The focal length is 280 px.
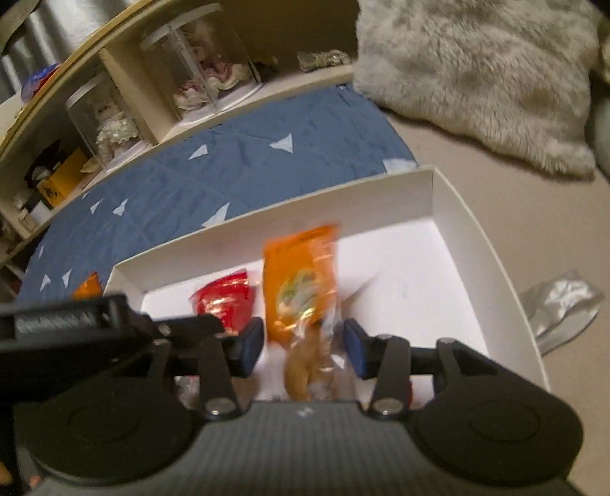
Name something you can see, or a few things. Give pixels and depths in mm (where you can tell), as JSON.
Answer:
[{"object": "red pack", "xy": [225, 301], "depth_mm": 210}, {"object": "wooden shelf", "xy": [126, 76], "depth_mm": 380}, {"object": "silver wrapper", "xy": [561, 309]}, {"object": "orange snack pack", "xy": [301, 282], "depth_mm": 141}]

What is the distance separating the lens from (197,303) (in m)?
0.218

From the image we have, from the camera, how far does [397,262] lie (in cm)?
21.3

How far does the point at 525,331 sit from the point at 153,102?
2.185 ft

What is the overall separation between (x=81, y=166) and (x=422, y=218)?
0.982 meters

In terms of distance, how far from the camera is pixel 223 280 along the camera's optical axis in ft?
0.740

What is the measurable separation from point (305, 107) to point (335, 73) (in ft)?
0.423

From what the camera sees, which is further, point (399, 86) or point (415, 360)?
point (399, 86)

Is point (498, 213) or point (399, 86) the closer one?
point (498, 213)

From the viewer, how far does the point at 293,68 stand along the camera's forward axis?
1.759 feet

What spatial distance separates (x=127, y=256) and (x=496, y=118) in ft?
1.567

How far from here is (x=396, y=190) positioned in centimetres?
21.1

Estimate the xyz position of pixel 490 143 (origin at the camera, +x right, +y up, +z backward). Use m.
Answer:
(0.212, 0.131, -0.251)

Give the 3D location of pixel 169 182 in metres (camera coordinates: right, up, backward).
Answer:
(-0.206, 0.117, -0.388)

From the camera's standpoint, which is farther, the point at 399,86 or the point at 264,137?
the point at 264,137

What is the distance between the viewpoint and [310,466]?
0.040m

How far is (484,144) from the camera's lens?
0.867 ft

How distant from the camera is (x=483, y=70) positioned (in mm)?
202
